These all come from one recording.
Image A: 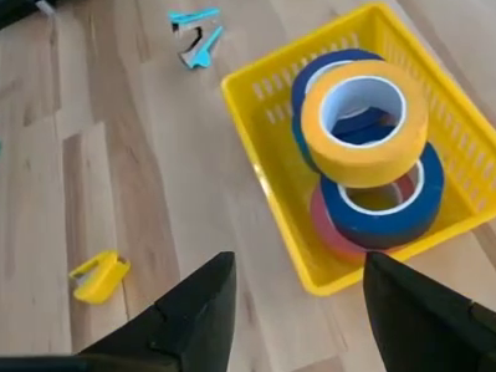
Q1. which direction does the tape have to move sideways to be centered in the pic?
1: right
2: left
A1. 2: left

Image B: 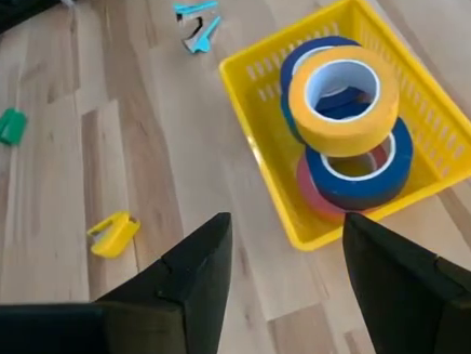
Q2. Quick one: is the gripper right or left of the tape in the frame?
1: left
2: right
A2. 1: left

